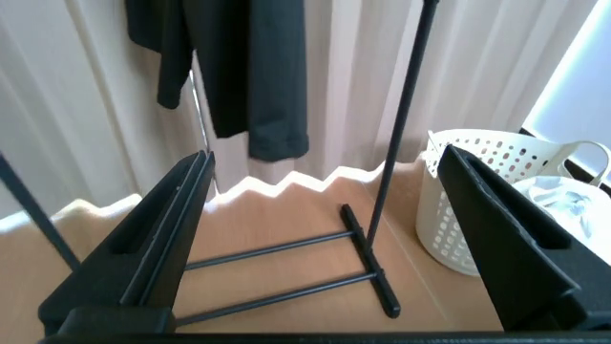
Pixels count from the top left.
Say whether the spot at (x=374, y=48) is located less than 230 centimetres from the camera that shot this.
Yes
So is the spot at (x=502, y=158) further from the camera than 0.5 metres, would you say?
Yes
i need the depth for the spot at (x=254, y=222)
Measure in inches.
45.3 inches
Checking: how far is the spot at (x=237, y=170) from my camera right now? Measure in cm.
118.7 centimetres
